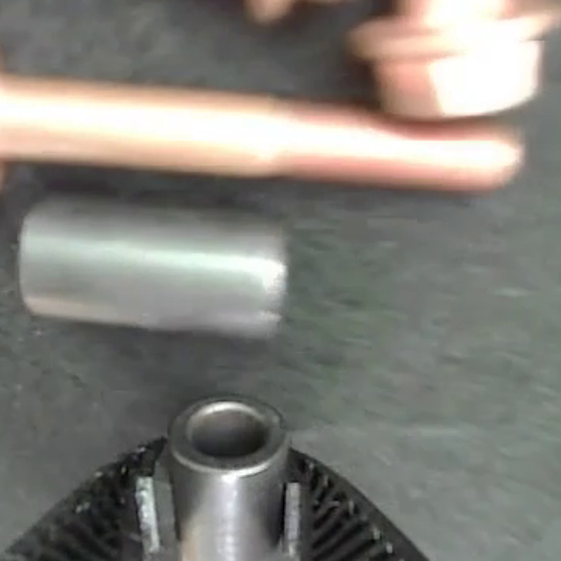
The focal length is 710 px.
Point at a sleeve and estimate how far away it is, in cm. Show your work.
Location: (228, 508)
Edge pixels: (175, 517), (298, 493)
Size in the image = sqrt((298 - 175)**2 + (517 - 493)**2) = 125 px
True size ~ 2.1 cm
Depth = focal length * true size / size in the image = 710 * 2.1 / 125 = 11.9 cm
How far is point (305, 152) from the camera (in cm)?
9.8
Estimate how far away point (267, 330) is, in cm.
11.2
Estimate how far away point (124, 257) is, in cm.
10.6
